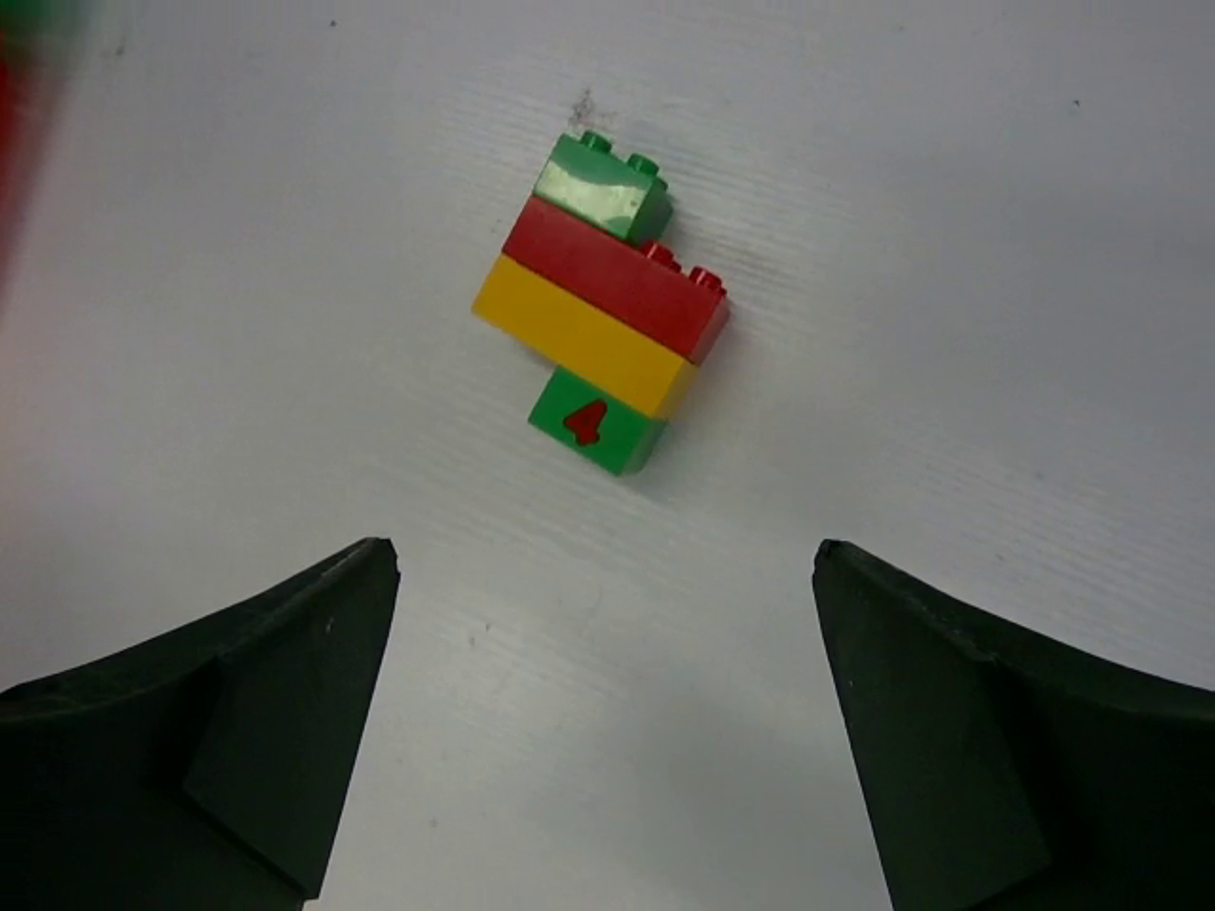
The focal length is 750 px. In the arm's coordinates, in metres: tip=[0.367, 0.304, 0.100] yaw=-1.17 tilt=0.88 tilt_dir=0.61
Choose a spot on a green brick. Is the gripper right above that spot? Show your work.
Green brick: at (572, 409)
Spot straight below the gripper: (674, 518)
Gap right in the image ≈ -0.024 m
Gap up in the image ≈ 0.033 m
Image right, in the arm's axes = (cos(yaw), sin(yaw)) = (cos(-1.17), sin(-1.17)) = (0.390, -0.921)
Image up, in the arm's axes = (-sin(yaw), cos(yaw)) = (0.921, 0.390)
Move = gap right × image right + gap up × image up = -0.024 × (0.390, -0.921) + 0.033 × (0.921, 0.390) = (0.021, 0.035) m
Target = tip + move = (0.367, 0.304) + (0.021, 0.035) = (0.388, 0.339) m
Length of the move = √(0.021² + 0.035²) = 0.041 m
Lined up (within 0.02 m)? 0.041 ≥ 0.02, so no
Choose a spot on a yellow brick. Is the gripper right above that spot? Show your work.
Yellow brick: at (621, 361)
Spot straight below the gripper: (674, 518)
Gap right in the image ≈ -0.010 m
Gap up in the image ≈ 0.046 m
Image right, in the arm's axes = (cos(yaw), sin(yaw)) = (cos(-1.17), sin(-1.17)) = (0.390, -0.921)
Image up, in the arm's axes = (-sin(yaw), cos(yaw)) = (0.921, 0.390)
Move = gap right × image right + gap up × image up = -0.010 × (0.390, -0.921) + 0.046 × (0.921, 0.390) = (0.038, 0.027) m
Target = tip + move = (0.367, 0.304) + (0.038, 0.027) = (0.405, 0.331) m
Length of the move = √(0.038² + 0.027²) = 0.047 m
Lined up (within 0.02 m)? 0.047 ≥ 0.02, so no
